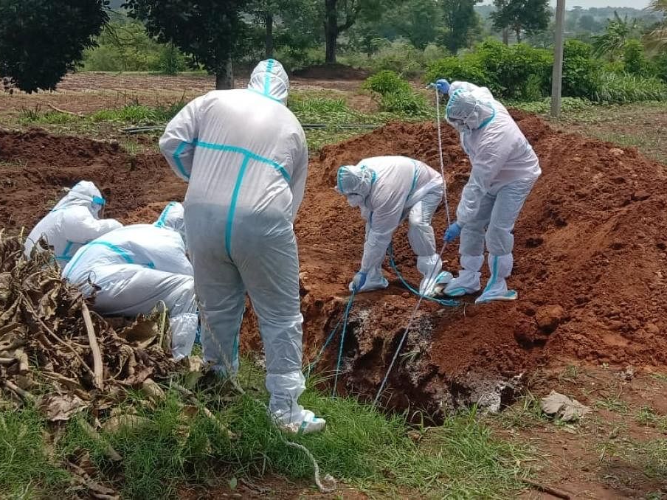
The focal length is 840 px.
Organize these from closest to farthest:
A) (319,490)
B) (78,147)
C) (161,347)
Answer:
(319,490) → (161,347) → (78,147)

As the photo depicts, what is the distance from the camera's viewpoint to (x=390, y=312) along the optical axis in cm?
679

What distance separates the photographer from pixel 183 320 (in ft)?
18.9

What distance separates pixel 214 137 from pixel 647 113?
17.0 m

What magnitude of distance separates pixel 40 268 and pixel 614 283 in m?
4.23

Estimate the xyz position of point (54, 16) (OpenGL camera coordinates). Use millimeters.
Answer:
(-2925, 2452, -8773)

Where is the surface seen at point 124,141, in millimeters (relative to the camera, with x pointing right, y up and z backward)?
(-3576, 1848, -14287)

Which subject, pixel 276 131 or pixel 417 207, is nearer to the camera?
pixel 276 131

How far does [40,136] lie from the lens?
13.1m

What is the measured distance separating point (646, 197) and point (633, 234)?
924mm

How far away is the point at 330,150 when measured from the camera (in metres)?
11.8

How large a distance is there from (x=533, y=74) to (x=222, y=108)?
18.4 m

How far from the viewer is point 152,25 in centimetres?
961

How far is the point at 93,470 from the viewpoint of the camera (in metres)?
4.12

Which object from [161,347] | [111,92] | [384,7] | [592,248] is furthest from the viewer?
[384,7]

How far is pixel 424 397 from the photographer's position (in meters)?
6.20

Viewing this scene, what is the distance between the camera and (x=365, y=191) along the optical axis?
6.84 metres

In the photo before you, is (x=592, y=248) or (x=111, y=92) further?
(x=111, y=92)

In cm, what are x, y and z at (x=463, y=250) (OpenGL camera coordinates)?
(110, 0, -705)

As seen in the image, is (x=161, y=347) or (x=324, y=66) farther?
(x=324, y=66)

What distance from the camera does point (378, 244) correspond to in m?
6.96

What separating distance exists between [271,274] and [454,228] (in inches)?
97.5

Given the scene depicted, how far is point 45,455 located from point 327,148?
27.3 ft
